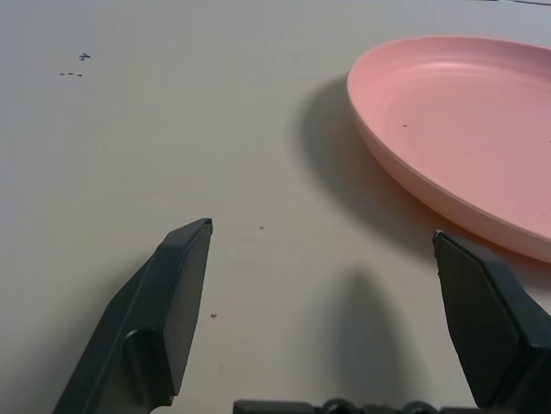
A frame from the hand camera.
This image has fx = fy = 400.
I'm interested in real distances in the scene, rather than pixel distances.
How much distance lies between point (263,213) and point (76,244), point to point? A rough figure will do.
~82 millimetres.
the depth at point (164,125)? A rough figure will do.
~228 millimetres.
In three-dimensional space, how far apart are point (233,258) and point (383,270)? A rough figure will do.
~63 millimetres.
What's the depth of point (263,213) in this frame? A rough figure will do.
~185 millimetres.
